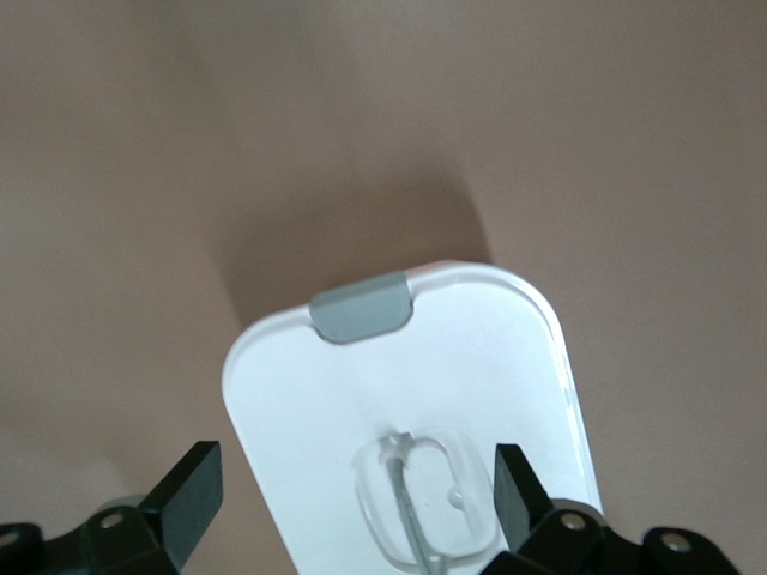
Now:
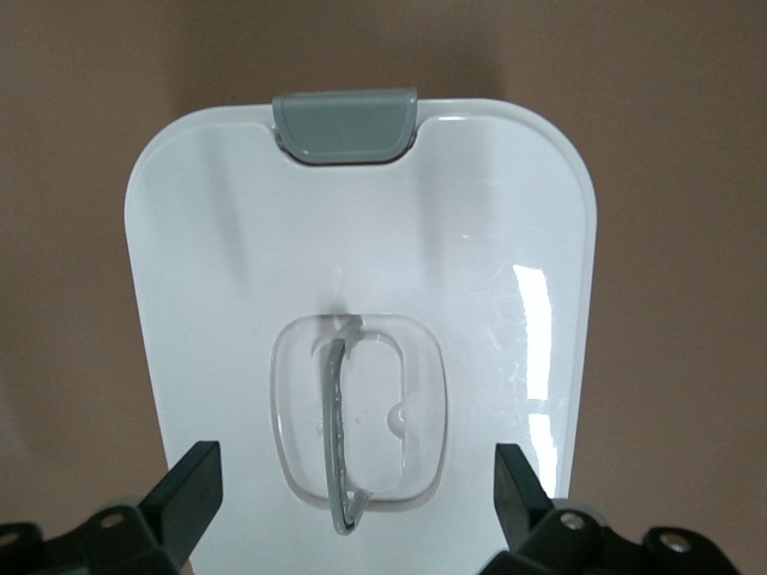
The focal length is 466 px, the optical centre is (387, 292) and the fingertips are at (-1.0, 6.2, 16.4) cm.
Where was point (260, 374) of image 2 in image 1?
[346, 486]
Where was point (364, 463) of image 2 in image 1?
[440, 534]
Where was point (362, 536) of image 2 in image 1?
out of view
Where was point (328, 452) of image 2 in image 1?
[406, 528]
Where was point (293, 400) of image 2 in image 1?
[374, 500]
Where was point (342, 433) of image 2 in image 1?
[414, 514]
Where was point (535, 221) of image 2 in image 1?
[513, 342]
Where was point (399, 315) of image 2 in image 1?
[436, 426]
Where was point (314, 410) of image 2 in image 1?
[391, 503]
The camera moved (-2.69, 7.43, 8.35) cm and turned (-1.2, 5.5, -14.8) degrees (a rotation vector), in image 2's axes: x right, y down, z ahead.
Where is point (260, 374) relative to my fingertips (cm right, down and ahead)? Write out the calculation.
Same point in image 1: (346, 486)
Lens distortion: small
Without the rotation = (346, 486) rotated by (1.2, -5.5, 14.8) degrees = (254, 455)
Parallax in y = 455 - 374 = 81 px
Pixels from centre = 455 - 292 = 163 px
Depth = (focal length * move down - pixels from centre * move ahead) / parallax = (466 * 7.43 - 163 * 8.35) / 81 = (3462.38 - 1361.05) / 81 = 2101.33 / 81 = 25.9 cm
Right of the camera = (x - centre x) * depth / focal length = (260 - 387) * 25.9 / 466 = -7.1 cm
Down from the camera = (y - centre y) * depth / focal length = (374 - 292) * 25.9 / 466 = 4.6 cm
Offset = (right, down, depth) - fingertips = (-7.1, 4.6, 25.9) - (-1.0, 6.2, 16.4) = (-6.1, -1.6, 9.5) cm
Between the fingers? no
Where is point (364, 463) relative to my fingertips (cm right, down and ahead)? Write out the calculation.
Same point in image 1: (440, 534)
Lens distortion: small
Without the rotation = (440, 534) rotated by (1.2, -5.5, 14.8) degrees = (334, 522)
Parallax in y = 522 - 463 = 59 px
Pixels from centre = 522 - 292 = 230 px
Depth = (focal length * move down - pixels from centre * move ahead) / parallax = (466 * 7.43 - 230 * 8.35) / 59 = (3462.38 - 1920.5) / 59 = 1541.88 / 59 = 26.1 cm
Right of the camera = (x - centre x) * depth / focal length = (364 - 387) * 26.1 / 466 = -1.3 cm
Down from the camera = (y - centre y) * depth / focal length = (463 - 292) * 26.1 / 466 = 9.6 cm
Offset = (right, down, depth) - fingertips = (-1.3, 9.6, 26.1) - (-1.0, 6.2, 16.4) = (-0.3, 3.4, 9.7) cm
Between the fingers? no
